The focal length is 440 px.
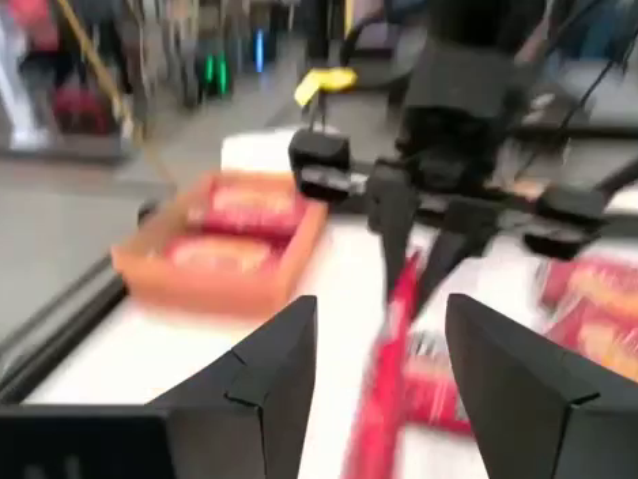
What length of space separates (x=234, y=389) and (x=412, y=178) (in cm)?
22.0

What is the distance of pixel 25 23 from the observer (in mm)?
3703

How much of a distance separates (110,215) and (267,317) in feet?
8.041

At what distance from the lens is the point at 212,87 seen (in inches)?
194.61

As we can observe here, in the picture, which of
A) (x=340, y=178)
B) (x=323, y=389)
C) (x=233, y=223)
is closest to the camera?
(x=340, y=178)

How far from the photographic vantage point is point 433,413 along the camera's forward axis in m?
0.336

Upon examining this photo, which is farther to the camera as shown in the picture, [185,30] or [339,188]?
[185,30]

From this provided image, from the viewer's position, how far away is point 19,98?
3726 millimetres

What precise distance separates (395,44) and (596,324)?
0.763 m

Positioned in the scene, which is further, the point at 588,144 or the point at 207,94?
the point at 207,94

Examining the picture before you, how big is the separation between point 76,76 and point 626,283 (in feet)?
14.817

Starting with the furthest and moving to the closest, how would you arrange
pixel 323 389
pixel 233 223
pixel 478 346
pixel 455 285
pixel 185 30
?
1. pixel 185 30
2. pixel 233 223
3. pixel 455 285
4. pixel 323 389
5. pixel 478 346

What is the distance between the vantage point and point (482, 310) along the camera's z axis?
9.2 centimetres

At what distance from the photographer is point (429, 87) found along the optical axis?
23.0 centimetres

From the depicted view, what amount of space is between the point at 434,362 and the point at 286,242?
0.228 meters

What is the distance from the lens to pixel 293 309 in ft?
0.318

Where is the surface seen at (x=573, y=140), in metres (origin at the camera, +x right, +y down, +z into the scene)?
(0.508, -0.197, 0.850)

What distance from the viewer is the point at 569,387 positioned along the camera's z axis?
6.0 centimetres

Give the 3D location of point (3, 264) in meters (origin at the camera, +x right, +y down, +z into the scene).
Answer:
(-1.523, 0.122, 2.197)

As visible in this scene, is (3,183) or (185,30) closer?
(3,183)

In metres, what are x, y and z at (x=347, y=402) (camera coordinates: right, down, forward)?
(0.024, 0.136, 0.365)

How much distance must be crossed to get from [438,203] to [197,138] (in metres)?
3.754

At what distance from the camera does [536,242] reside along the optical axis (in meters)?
0.269
